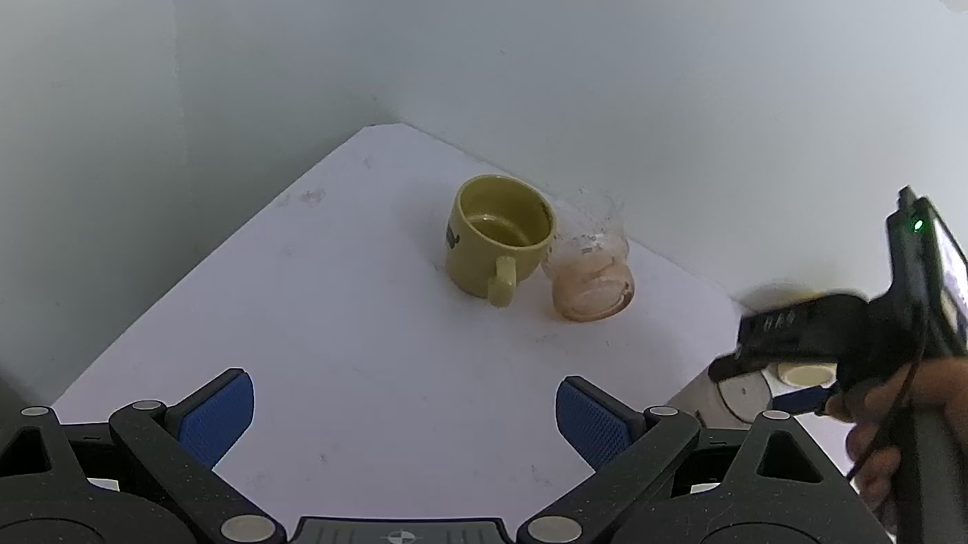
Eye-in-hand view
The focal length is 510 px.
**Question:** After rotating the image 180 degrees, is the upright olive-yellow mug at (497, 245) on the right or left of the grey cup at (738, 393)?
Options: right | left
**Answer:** right

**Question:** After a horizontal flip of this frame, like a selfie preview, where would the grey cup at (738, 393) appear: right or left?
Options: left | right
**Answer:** left

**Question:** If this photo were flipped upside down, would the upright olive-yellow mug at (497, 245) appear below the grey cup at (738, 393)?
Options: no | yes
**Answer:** yes

